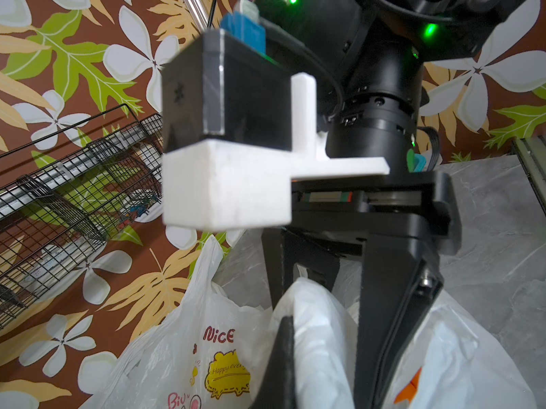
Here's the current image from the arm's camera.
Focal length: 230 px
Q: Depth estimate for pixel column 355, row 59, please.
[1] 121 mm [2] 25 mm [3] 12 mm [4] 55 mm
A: 1
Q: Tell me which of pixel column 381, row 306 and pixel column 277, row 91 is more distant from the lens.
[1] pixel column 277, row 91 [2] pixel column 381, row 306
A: 2
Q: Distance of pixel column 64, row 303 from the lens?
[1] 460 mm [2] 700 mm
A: 1
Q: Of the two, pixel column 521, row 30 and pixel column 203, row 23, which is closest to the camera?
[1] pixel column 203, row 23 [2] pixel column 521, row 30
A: 2
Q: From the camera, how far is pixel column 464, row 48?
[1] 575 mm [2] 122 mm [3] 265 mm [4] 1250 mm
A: 2
